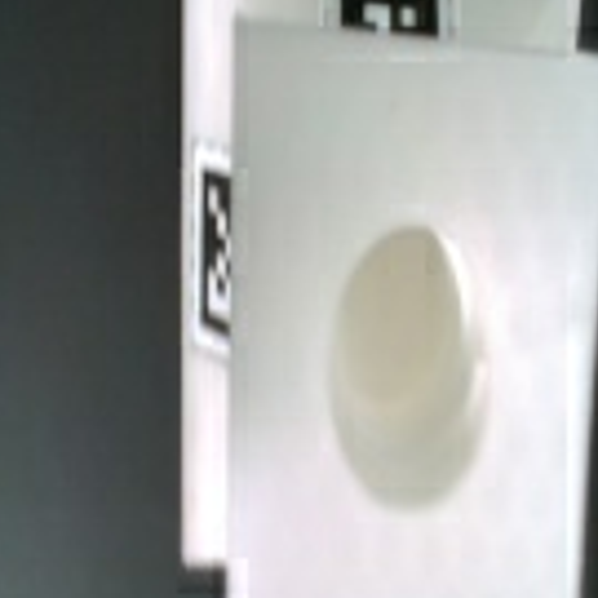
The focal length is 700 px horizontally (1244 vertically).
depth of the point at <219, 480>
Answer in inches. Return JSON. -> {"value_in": 6.6}
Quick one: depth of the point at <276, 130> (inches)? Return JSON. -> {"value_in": 4.0}
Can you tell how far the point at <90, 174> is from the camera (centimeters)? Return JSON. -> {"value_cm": 16.5}
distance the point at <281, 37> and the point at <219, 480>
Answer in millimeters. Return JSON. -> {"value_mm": 83}
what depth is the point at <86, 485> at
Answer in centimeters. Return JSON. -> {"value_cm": 17.3}
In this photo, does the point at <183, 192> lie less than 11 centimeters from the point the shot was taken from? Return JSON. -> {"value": false}
